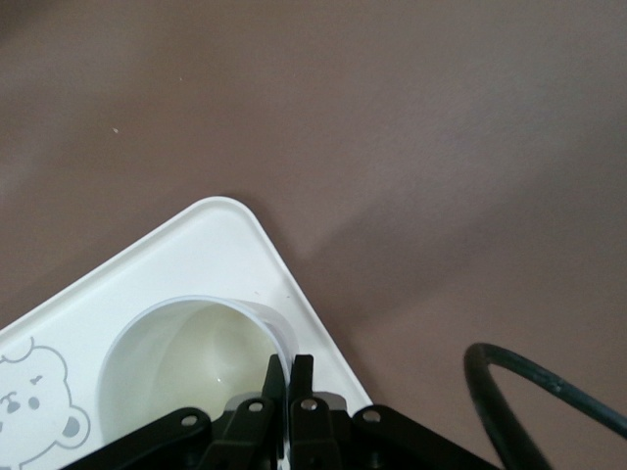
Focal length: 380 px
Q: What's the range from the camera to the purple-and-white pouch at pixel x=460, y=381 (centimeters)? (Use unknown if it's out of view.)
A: unknown
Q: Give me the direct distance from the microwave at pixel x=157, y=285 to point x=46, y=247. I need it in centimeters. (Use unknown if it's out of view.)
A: unknown
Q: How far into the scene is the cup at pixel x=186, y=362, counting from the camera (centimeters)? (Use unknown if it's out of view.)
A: 20.7
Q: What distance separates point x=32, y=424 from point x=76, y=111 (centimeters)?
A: 24.5
